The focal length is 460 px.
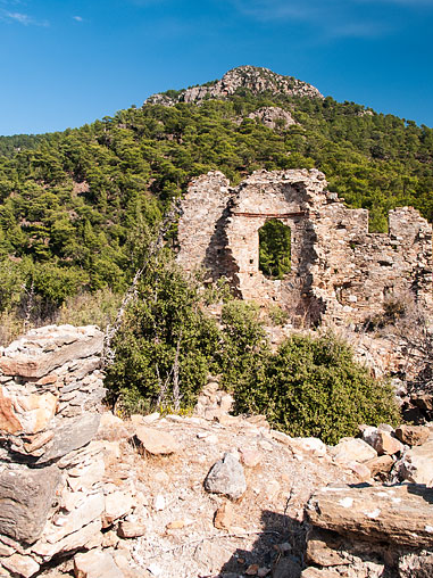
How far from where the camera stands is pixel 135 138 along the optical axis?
141 ft

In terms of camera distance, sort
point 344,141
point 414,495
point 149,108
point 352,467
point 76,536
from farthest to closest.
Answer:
point 149,108
point 344,141
point 352,467
point 76,536
point 414,495

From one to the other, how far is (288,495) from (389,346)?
6.13 m

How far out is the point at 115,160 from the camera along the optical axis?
124 feet

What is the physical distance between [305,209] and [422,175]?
83.4 feet

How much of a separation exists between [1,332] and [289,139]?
32.6 metres

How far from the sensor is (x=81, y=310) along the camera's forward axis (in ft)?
42.9

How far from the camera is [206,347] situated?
7.60m

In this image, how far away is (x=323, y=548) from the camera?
318 cm

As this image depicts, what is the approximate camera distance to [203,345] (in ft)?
25.1

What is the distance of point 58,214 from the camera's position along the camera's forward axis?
3067 cm

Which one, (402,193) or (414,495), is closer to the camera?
(414,495)

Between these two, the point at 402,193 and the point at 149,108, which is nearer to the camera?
the point at 402,193

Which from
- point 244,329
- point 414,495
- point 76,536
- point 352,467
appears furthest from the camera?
point 244,329

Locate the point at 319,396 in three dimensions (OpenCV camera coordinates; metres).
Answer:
(1.47, 1.52, 6.51)

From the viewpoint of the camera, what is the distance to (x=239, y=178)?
32129 millimetres

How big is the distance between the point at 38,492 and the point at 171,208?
28.6 feet

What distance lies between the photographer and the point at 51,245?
29166 millimetres

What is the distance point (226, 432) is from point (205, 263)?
874cm

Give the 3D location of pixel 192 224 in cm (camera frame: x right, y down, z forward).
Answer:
(-74, -200, 1437)

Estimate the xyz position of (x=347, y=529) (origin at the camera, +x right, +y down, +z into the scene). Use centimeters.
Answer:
(88, 161, 308)

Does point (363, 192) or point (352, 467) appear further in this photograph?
point (363, 192)

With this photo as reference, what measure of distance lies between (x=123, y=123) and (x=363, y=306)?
39066mm
